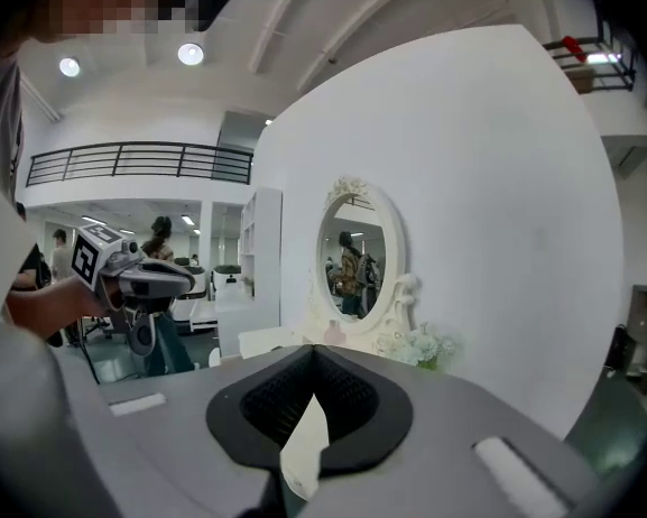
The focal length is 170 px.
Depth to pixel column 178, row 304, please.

202.2cm

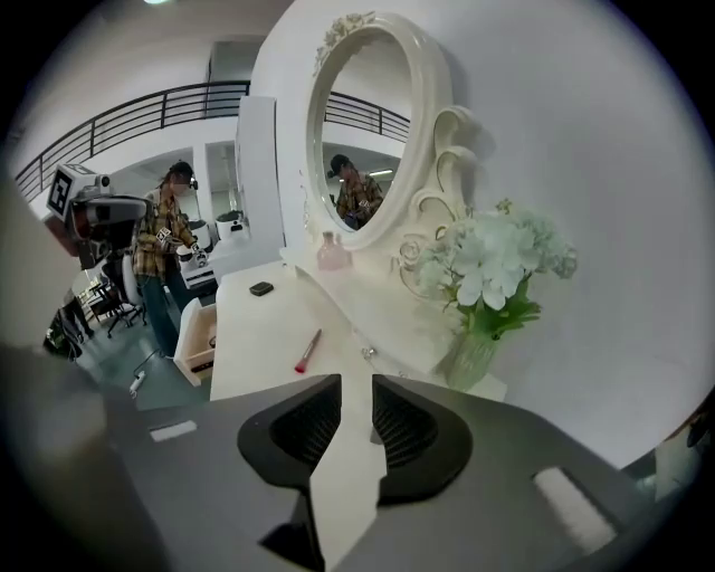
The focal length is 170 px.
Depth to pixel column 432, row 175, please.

21.8cm

